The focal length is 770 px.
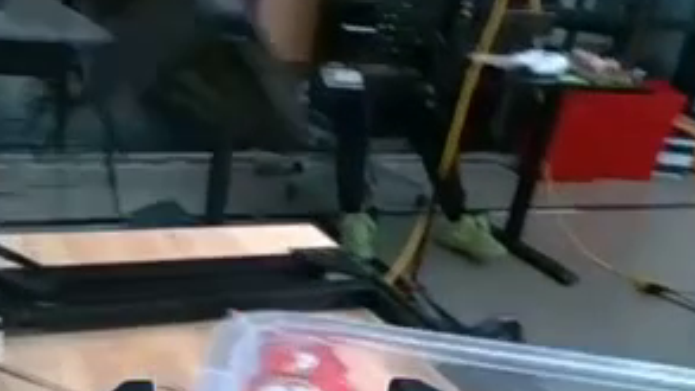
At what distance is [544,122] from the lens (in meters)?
3.45

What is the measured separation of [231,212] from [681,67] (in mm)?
3159

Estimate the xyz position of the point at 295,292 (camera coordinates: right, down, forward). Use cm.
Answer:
(-4.4, 8.0, 62.8)

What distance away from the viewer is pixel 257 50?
0.32 metres

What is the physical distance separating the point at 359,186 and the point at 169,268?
2.50 meters

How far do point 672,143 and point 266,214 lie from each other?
279.4 cm

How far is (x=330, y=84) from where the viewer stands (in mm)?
2412

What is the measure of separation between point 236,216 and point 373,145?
2.048 feet

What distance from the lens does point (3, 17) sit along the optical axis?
93.2 centimetres

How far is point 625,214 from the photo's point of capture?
4.18 metres

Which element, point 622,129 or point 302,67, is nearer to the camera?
point 302,67

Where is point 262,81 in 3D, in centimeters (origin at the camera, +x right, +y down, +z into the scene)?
(-3.6, -4.7, 32.4)

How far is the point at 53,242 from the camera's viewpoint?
667 mm

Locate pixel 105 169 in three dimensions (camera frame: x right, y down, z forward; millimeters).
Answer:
(-1129, -128, 3491)

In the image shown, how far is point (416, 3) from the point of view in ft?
7.95

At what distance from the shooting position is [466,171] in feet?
13.49

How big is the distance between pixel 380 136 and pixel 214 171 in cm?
60.4

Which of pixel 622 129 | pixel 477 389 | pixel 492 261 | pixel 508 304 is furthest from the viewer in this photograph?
pixel 622 129

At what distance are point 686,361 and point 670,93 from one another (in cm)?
213.8

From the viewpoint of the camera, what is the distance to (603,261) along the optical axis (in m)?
3.43

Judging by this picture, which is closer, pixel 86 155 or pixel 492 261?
pixel 492 261

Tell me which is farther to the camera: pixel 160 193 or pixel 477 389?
pixel 160 193

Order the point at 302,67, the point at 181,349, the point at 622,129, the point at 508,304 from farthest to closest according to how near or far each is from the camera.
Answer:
the point at 622,129 → the point at 508,304 → the point at 302,67 → the point at 181,349
